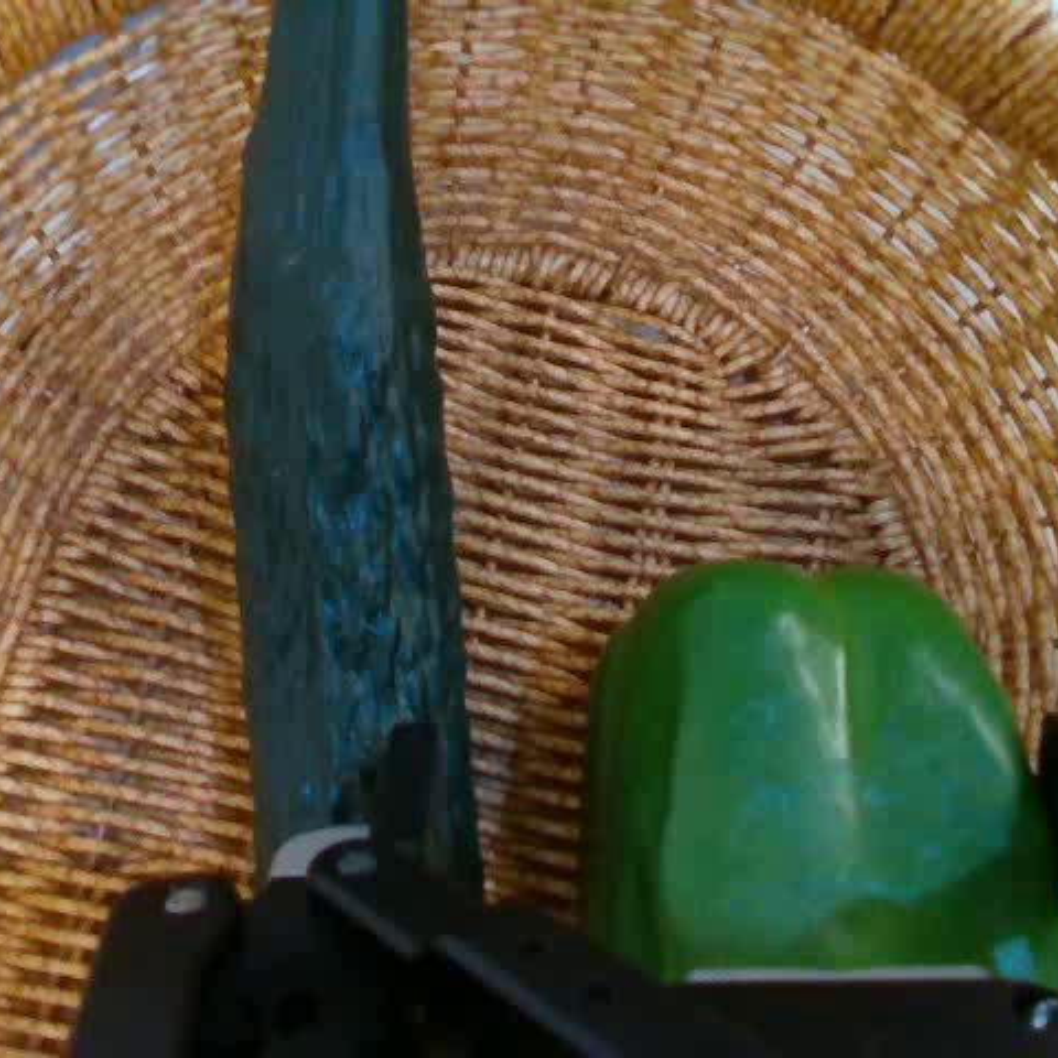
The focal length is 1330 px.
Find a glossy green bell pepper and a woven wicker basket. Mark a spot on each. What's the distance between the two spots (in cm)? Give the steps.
Glossy green bell pepper: at (812, 772), depth ≈ 18.8 cm
Woven wicker basket: at (20, 549), depth ≈ 25.0 cm
Difference in the image plane ≈ 13.6 cm
Depth difference = 25.0 - 18.8 = 6.2 cm
Straight-line distance = √(difference in the image plane² + depth difference²) = √(13.6² + 6.2²) = 14.9 cm
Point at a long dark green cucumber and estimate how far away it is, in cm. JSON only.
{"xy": [340, 441], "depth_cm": 19.8}
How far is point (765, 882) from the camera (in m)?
0.18
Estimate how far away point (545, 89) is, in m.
0.26
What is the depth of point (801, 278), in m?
0.27
